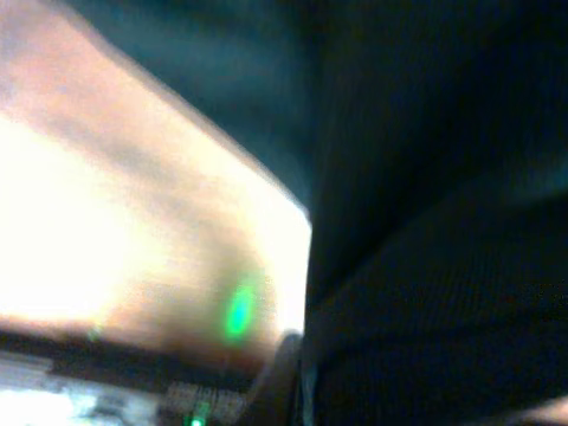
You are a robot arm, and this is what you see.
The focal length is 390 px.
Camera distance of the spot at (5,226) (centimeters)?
About 19.8 cm from the camera.

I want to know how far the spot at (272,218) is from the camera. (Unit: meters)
Roughly 0.154 m.

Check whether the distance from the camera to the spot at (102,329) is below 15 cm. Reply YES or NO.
NO

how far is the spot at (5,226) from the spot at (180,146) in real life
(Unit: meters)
They're about 0.119 m apart.

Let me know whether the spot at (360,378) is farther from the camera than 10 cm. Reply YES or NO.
NO

